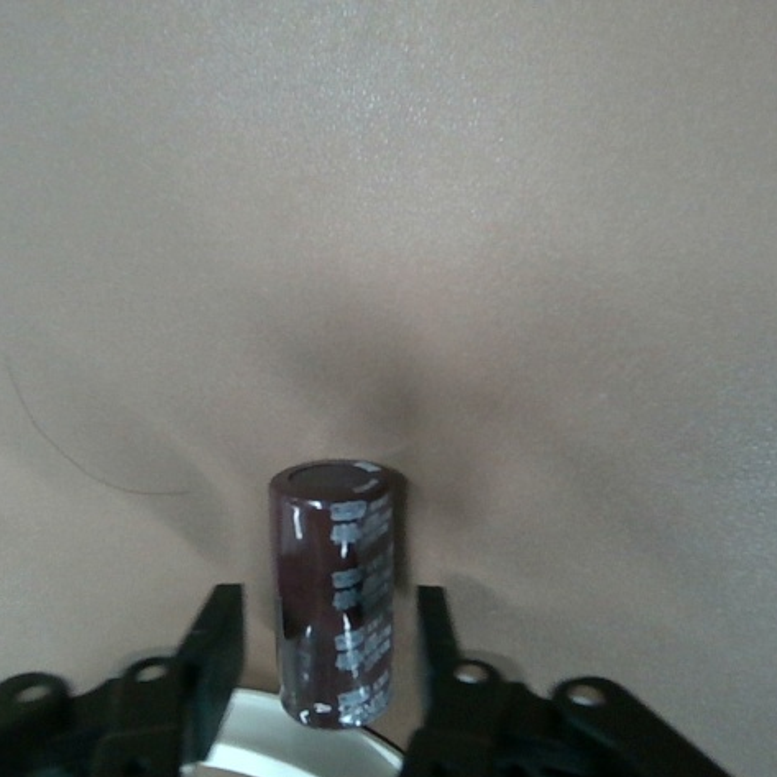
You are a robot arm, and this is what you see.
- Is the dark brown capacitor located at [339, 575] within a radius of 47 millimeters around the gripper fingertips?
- yes
